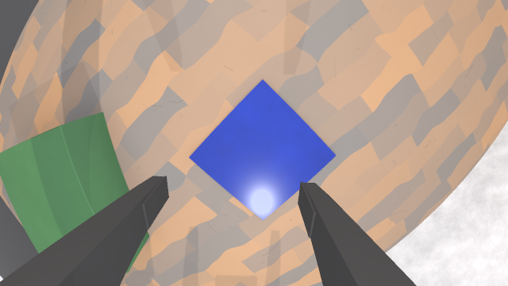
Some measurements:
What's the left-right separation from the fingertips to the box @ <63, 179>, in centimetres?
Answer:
15.9 cm to the left
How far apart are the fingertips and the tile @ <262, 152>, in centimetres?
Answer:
9.2 cm
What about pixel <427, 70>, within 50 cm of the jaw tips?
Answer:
yes
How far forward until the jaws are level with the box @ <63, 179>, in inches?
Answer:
1.0 in
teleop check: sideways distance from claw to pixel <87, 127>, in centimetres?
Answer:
14.5 cm to the left
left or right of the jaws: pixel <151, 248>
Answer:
left
